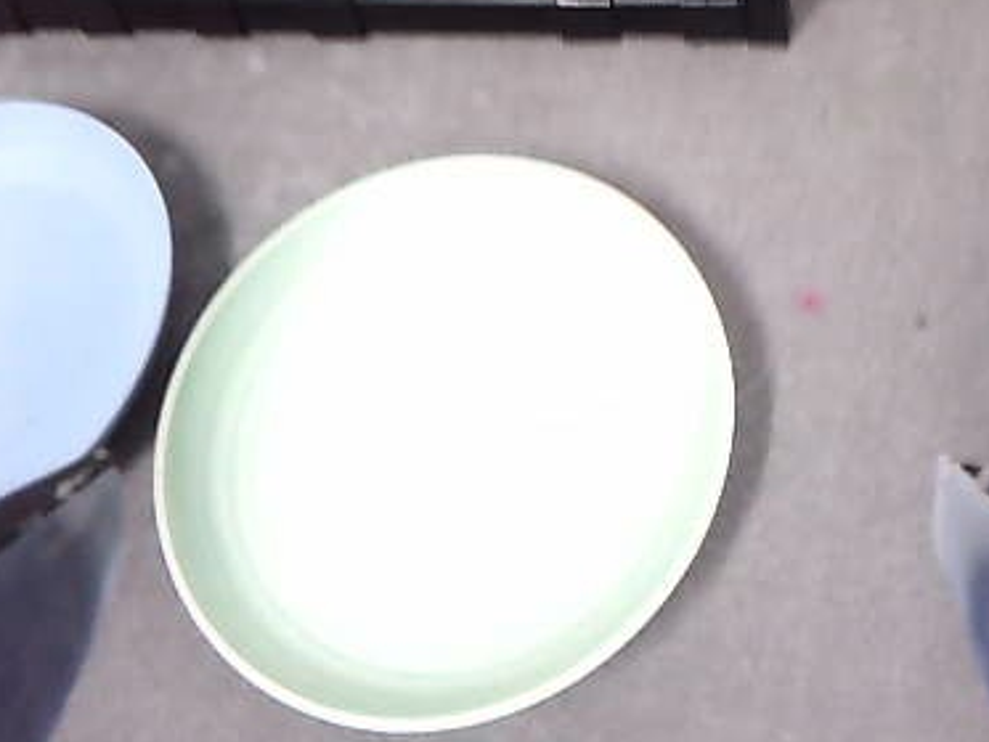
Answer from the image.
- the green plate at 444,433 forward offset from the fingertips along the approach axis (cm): 25.7
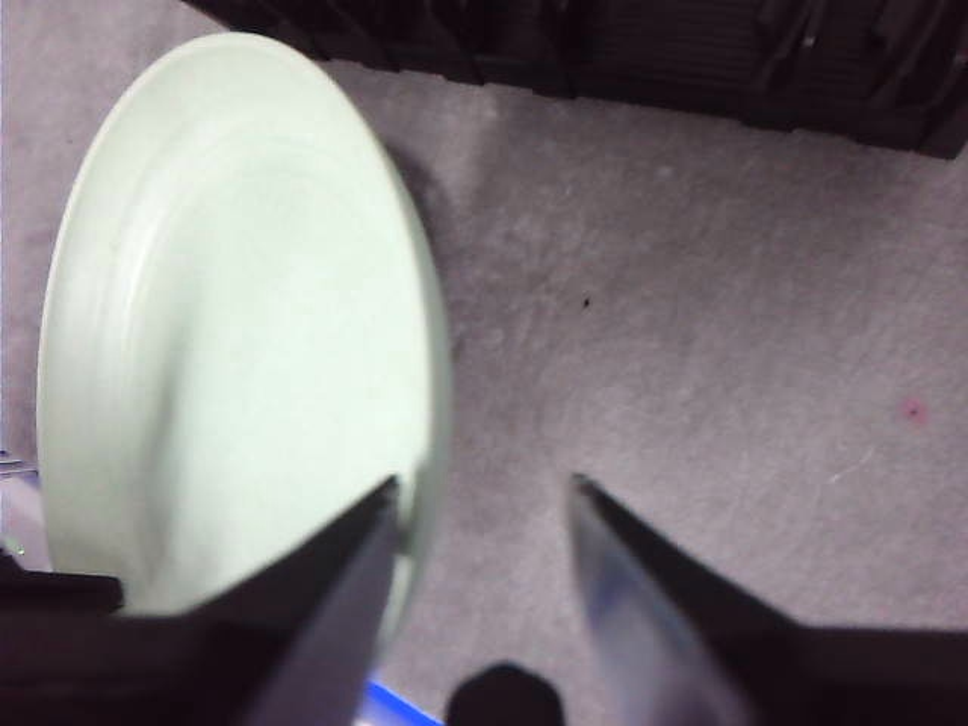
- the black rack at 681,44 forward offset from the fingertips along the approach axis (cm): 26.2
